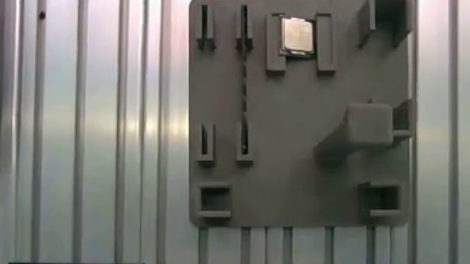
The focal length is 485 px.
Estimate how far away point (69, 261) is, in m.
0.456
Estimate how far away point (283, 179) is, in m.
0.453
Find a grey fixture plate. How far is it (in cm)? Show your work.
Pixel: (295, 108)
Endpoints: (189, 110), (414, 110)
Apparent span = 414 − 189 = 225 px
Real span ≈ 20.3 cm
Depth = focal length × real span / apparent span = 485 × 20.3 / 225 = 43.8 cm
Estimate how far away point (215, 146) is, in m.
0.448
